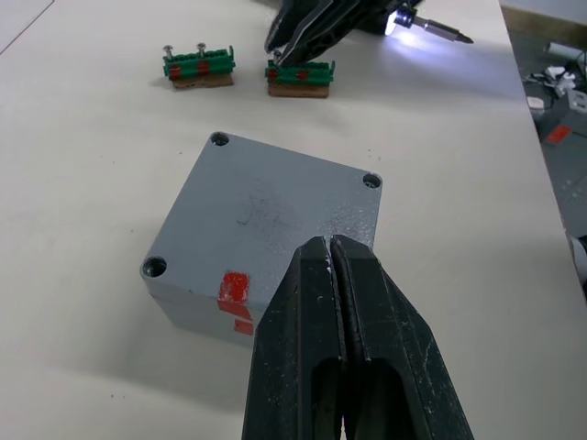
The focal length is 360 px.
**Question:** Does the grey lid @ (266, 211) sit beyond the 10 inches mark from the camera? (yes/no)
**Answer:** No

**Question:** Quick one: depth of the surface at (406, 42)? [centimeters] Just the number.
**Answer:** 31.5

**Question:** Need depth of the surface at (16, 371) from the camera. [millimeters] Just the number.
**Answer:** 146

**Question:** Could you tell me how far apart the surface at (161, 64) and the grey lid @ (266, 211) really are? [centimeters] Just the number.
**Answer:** 18.5

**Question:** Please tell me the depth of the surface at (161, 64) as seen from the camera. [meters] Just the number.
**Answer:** 0.261

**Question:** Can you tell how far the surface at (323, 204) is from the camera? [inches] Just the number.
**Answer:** 5.6

